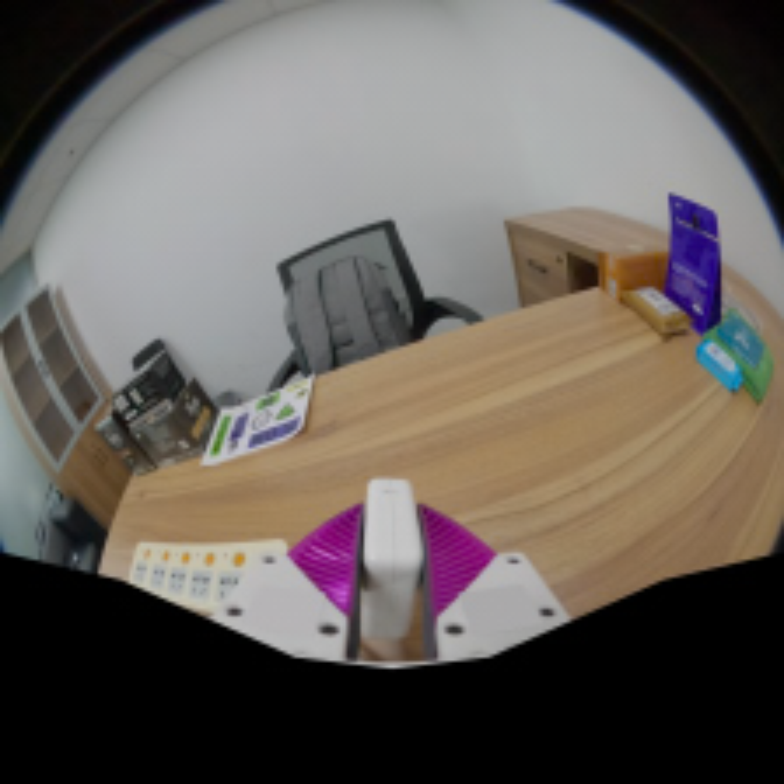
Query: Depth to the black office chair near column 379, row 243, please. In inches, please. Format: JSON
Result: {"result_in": 34.8}
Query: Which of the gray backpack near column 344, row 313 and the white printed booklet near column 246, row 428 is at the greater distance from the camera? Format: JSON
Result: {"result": "gray backpack"}
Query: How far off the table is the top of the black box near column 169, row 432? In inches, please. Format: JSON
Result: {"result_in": 3.7}
